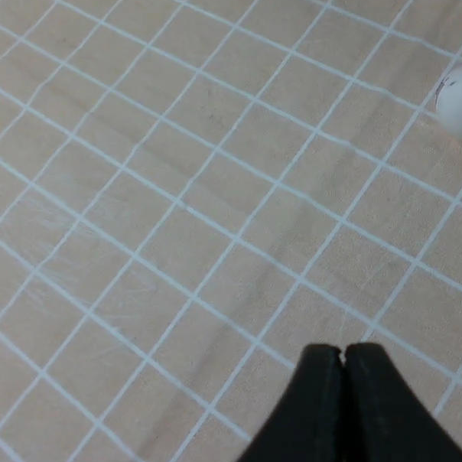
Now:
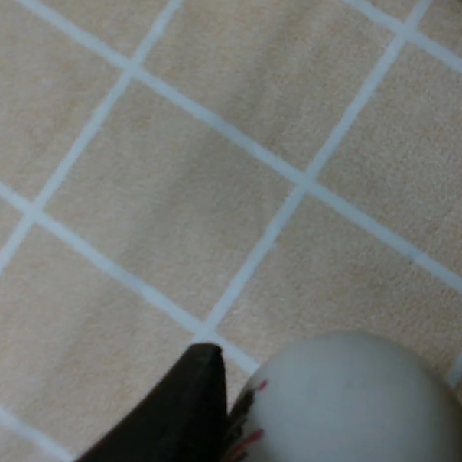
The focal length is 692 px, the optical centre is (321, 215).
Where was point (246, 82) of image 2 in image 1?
[431, 27]
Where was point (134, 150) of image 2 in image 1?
[391, 54]
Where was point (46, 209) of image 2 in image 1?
[360, 76]
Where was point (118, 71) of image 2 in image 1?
[383, 30]
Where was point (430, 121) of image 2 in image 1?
out of view
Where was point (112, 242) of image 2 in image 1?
[385, 84]
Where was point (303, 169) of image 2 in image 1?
[455, 51]
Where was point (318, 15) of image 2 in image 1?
[457, 3]
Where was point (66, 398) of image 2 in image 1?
[372, 134]
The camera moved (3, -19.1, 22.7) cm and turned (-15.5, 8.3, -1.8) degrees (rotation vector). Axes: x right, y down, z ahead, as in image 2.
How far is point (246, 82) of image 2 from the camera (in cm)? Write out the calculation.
Match in image 1: (431, 27)
Lens distortion: small
Without the rotation = (431, 27) rotated by (15.5, -8.3, 1.8) degrees = (346, -189)
Shift in y = -189 - 82 = -271 px
Pixels from centre = -189 - 215 = -404 px
Depth = (focal length * move down - pixels from centre * move ahead) / shift = (692 * (-19.1) - (-404) * 22.7) / (-271) = (-13217.2 - (-9170.8)) / (-271) = -4046.4 / (-271) = 14.9 cm
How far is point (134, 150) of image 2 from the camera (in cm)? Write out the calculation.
Match in image 1: (391, 54)
Lens distortion: small
Without the rotation = (391, 54) rotated by (15.5, -8.3, 1.8) degrees = (301, -160)
Shift in y = -160 - 150 = -310 px
Pixels from centre = -160 - 215 = -375 px
Depth = (focal length * move down - pixels from centre * move ahead) / shift = (692 * (-19.1) - (-375) * 22.7) / (-310) = (-13217.2 - (-8512.5)) / (-310) = -4704.7 / (-310) = 15.2 cm
